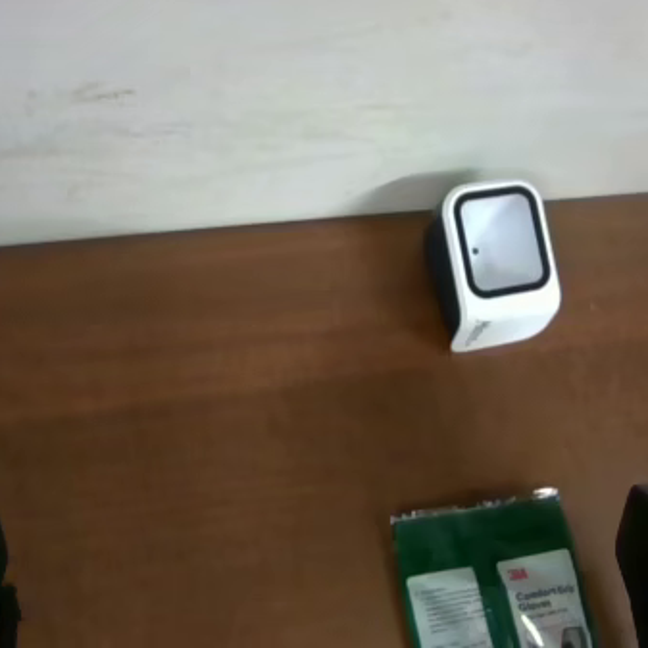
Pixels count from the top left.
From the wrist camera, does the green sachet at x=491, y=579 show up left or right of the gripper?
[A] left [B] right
B
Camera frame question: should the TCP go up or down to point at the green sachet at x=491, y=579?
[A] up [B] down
B
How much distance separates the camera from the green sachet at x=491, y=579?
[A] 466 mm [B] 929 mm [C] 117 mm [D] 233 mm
A
